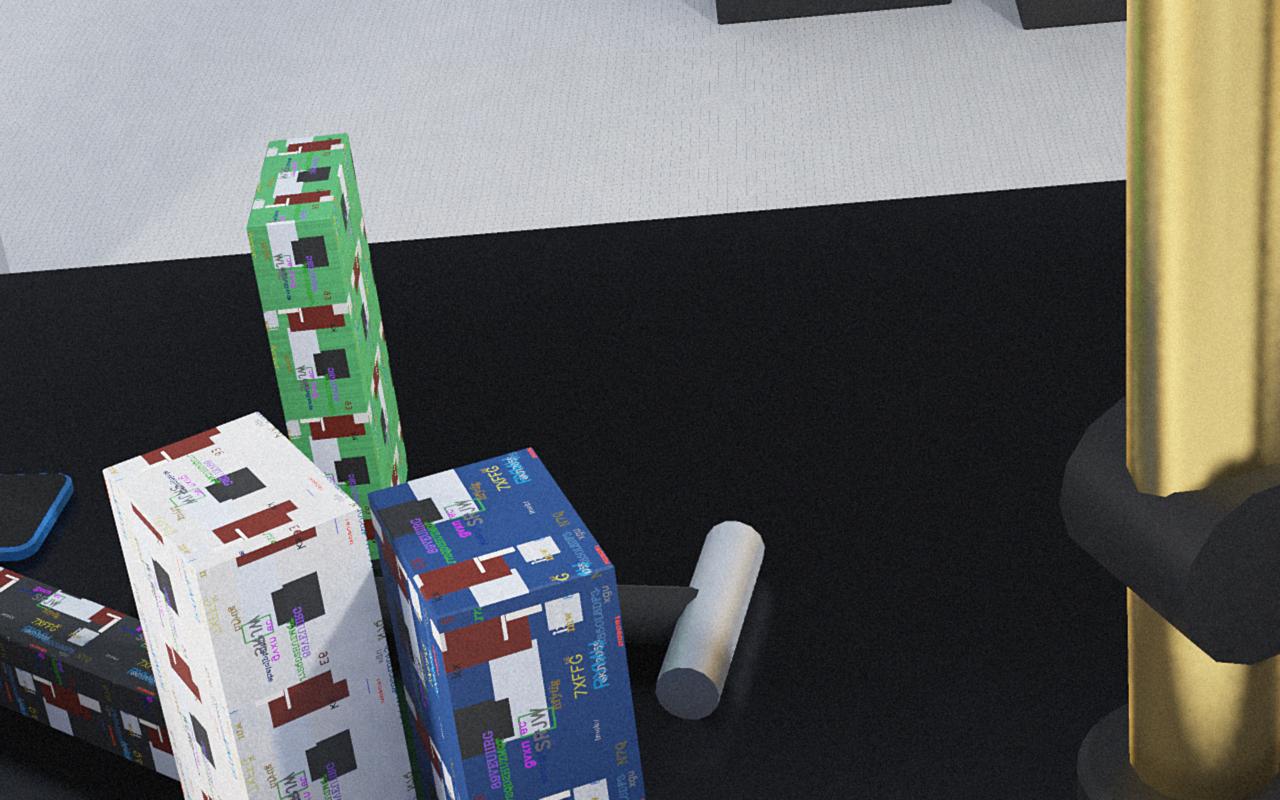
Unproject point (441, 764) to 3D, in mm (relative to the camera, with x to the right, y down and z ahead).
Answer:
(-74, 136, 940)

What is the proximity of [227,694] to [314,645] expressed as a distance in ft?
0.117

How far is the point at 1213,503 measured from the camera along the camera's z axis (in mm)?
840

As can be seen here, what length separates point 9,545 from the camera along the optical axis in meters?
1.212

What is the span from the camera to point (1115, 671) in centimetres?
104.5

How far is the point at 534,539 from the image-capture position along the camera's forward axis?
896 mm

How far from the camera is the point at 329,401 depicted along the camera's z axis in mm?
1128

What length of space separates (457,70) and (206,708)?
253.0 cm

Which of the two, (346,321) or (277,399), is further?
(277,399)

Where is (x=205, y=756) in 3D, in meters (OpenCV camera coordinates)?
(-0.165, 0.135, 0.958)

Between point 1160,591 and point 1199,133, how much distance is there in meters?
0.163

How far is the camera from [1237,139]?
0.785m

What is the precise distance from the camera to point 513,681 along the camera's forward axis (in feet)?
2.896

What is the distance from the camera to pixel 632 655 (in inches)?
42.99

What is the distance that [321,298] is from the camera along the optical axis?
110.2cm

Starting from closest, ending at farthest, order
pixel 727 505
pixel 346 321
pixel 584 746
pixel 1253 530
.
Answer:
pixel 1253 530, pixel 584 746, pixel 346 321, pixel 727 505

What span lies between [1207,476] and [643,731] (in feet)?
0.972

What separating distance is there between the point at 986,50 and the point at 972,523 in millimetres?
2186

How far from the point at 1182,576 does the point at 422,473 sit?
19.53 inches

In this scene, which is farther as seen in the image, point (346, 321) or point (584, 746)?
point (346, 321)

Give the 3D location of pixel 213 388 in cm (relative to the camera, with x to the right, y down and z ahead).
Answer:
(-22.7, -0.6, 134.5)

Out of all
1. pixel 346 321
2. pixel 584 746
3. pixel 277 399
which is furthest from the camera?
pixel 277 399

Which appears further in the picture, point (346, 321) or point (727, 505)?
point (727, 505)
